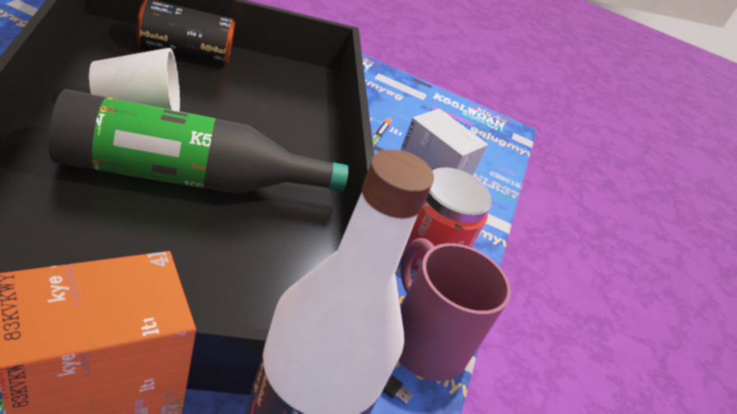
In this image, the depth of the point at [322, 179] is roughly 26.9in.
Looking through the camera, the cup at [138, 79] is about 27.1in away.
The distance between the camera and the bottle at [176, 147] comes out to 24.6in.
